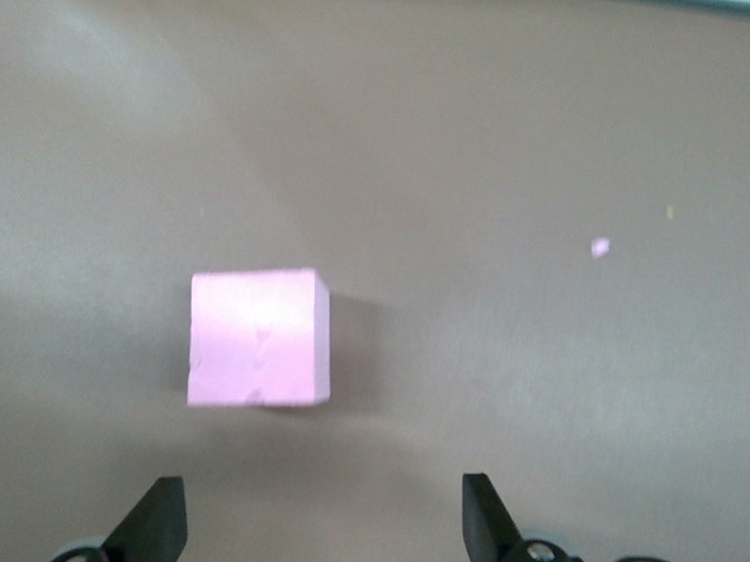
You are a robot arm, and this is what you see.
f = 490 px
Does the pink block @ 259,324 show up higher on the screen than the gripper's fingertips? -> yes
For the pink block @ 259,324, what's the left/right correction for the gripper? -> left by 0.034 metres
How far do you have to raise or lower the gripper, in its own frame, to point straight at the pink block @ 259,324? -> up by 0.042 metres
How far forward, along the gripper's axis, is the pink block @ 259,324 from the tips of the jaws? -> about 0.072 metres
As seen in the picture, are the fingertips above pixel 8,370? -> no
